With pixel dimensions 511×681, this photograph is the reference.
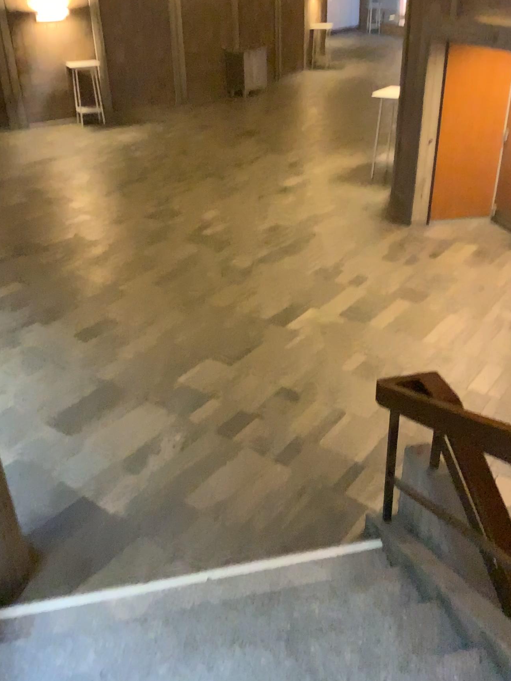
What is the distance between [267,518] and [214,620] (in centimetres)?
94

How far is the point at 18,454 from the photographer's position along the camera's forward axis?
13.7ft

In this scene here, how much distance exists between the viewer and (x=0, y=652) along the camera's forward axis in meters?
2.73

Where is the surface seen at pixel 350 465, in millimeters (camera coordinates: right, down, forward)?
(605, 798, 4032)

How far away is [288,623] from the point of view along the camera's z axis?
8.75 feet

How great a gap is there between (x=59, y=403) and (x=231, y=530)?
1811 mm

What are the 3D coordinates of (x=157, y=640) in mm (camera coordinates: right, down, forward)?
(-402, 1236, 2630)

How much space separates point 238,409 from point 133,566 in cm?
151

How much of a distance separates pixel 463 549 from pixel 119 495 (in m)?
1.99

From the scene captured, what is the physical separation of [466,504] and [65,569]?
2.05 m

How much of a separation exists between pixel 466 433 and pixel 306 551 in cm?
149

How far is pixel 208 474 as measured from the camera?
13.1 ft

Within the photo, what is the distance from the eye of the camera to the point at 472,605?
248cm

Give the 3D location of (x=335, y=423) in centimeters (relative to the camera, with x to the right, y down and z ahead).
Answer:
(56, 58, 440)

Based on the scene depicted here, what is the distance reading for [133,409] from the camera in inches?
181

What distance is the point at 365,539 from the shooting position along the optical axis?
343 centimetres

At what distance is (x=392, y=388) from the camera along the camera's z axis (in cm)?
309

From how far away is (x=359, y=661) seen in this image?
7.66ft
